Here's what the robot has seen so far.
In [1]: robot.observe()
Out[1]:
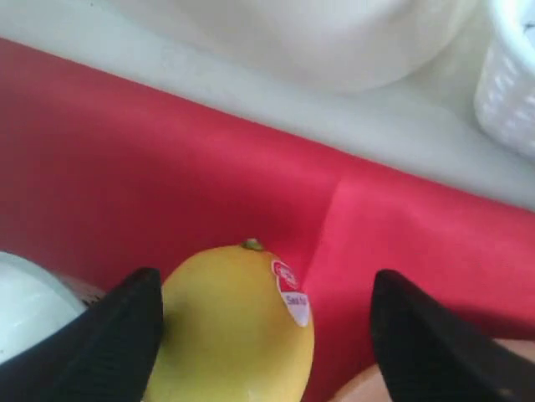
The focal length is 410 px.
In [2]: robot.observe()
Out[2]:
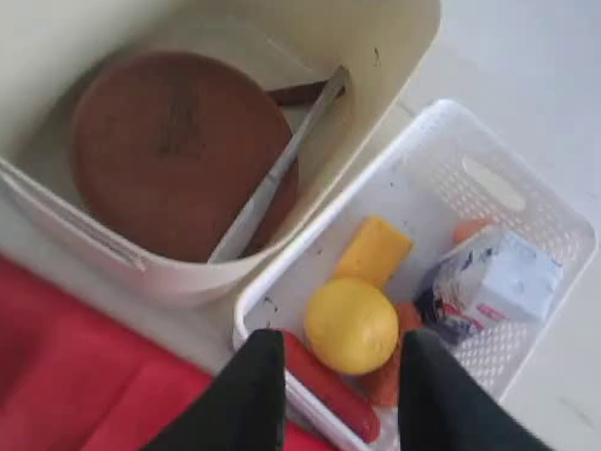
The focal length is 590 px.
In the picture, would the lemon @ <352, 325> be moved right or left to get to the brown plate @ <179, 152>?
left
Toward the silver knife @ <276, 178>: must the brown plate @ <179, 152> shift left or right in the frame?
right
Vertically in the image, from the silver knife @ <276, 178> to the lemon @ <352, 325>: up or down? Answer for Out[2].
down
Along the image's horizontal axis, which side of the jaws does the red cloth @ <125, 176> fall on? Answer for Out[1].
left
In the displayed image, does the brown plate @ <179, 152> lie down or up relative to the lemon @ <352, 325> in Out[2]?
up
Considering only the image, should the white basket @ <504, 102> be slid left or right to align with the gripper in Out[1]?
left
